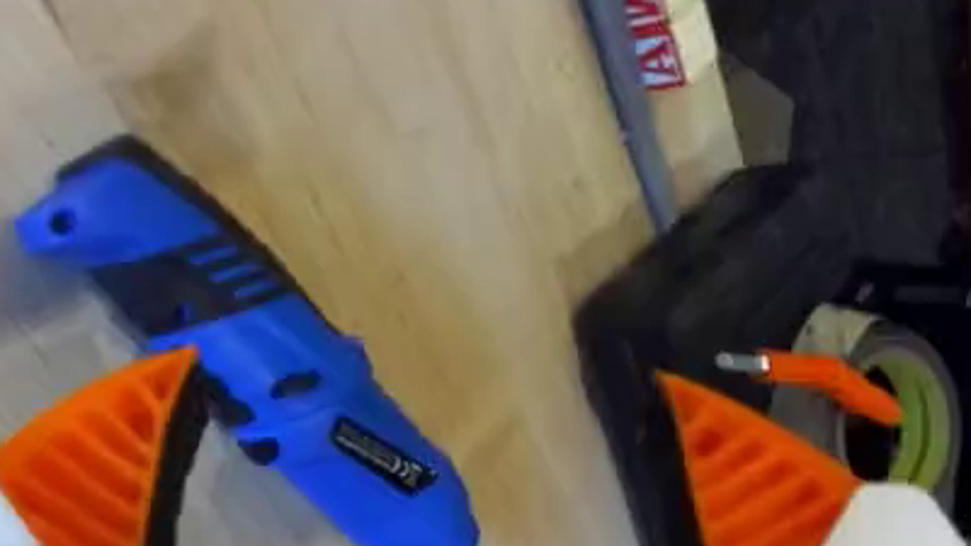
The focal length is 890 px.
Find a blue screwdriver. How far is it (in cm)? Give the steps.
Location: (260, 370)
Opposite edges: (223, 425), (322, 318)
Size in pixels = √((322 - 223)² + (425 - 318)²) = 146 px
Actual size ≈ 4.6 cm
Depth = focal length × actual size / size in pixels = 890 × 4.6 / 146 = 28.0 cm
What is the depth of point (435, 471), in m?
0.316
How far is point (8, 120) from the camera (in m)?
0.249
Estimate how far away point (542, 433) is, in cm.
42.2
